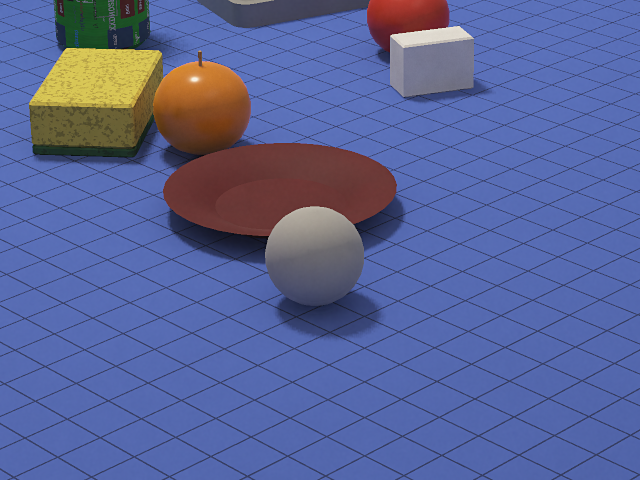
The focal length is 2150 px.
For this image, determine the depth of the spot at column 599, row 82. Give it in meters. Reply in plain English. Answer: The picture puts the spot at column 599, row 82 at a depth of 1.55 metres.
Let me know whether the ball at pixel column 314, row 256 is farther from the camera than 0.5 metres. Answer yes or no. Answer: Yes
need distance the block at pixel column 431, row 61 to the spot at column 599, row 82
Give it in meters. Reply in plain English. Answer: The straight-line distance between the block at pixel column 431, row 61 and the spot at column 599, row 82 is 0.13 metres.
Tell me the distance from the camera to the block at pixel column 431, row 61. Give it in meters. Reply in plain English. Answer: From the lens, the block at pixel column 431, row 61 is about 1.52 metres away.
How far apart are the ball at pixel column 314, row 256 and the plate at pixel column 276, row 186 in real space, point to point? Give it in meters. Reply in plain English. Answer: The ball at pixel column 314, row 256 and the plate at pixel column 276, row 186 are 0.19 metres apart.
how far away is the sponge at pixel column 96, row 103 from the camera in this shot
Give it in meters. Reply in plain English. Answer: The distance from the camera to the sponge at pixel column 96, row 103 is 1.43 metres.
